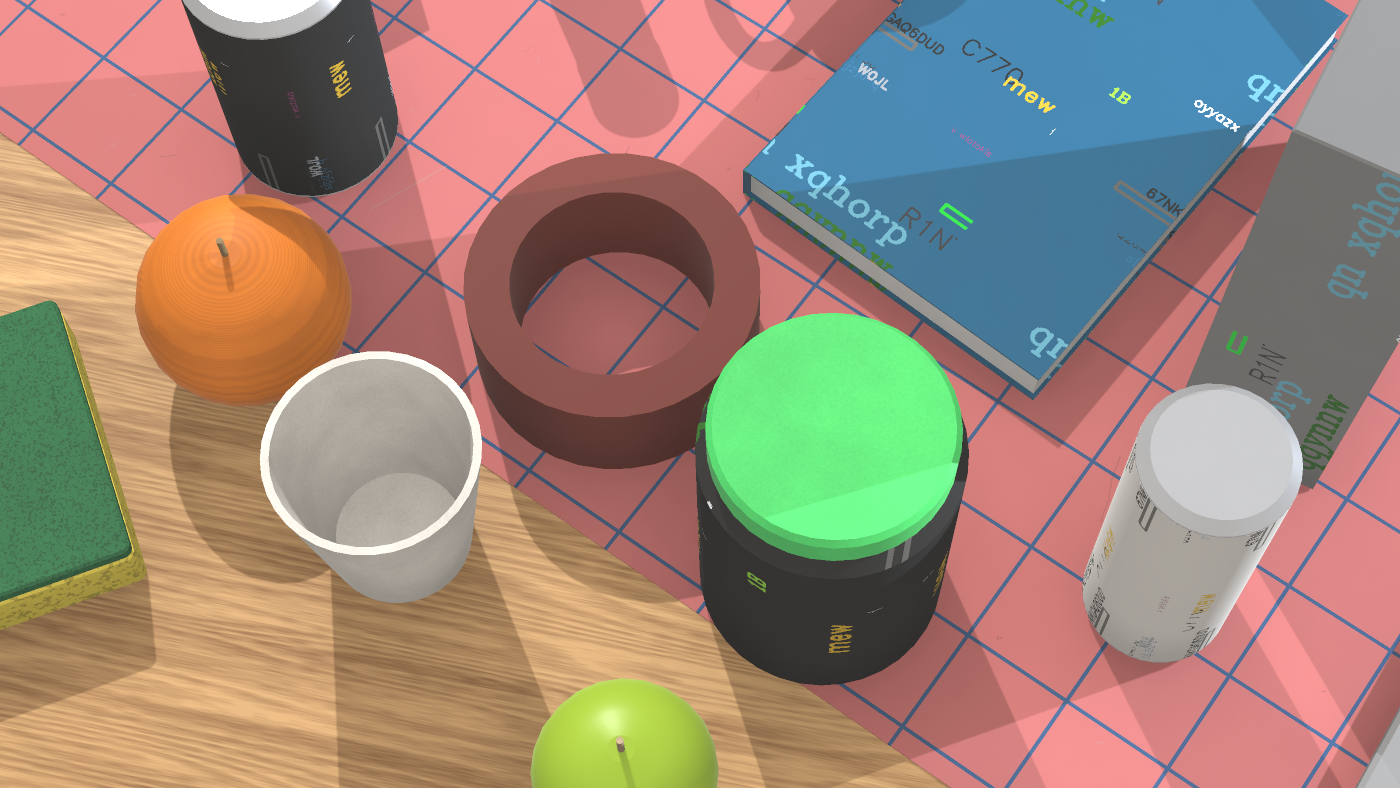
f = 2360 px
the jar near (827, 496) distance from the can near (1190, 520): 0.114 m.
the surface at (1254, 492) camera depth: 0.740 m.
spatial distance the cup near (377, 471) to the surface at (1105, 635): 0.276 m.
